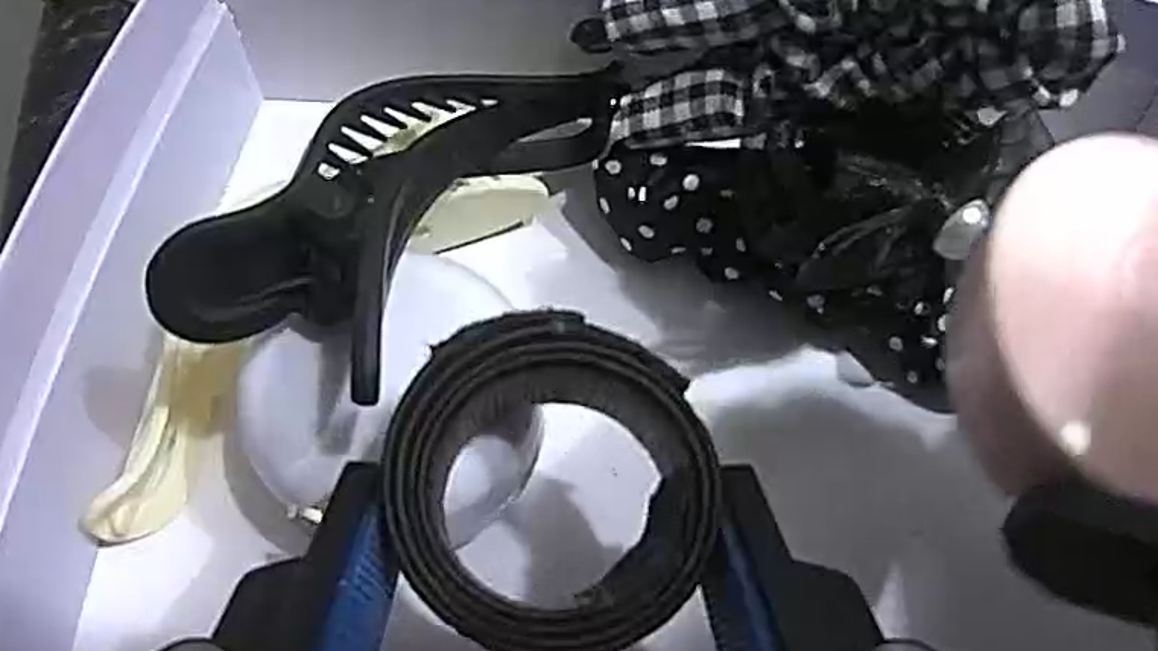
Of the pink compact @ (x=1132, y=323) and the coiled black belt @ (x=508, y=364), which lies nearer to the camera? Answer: The pink compact
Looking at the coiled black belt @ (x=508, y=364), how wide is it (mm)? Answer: 42 millimeters
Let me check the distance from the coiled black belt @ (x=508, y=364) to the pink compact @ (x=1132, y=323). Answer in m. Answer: 0.076 meters
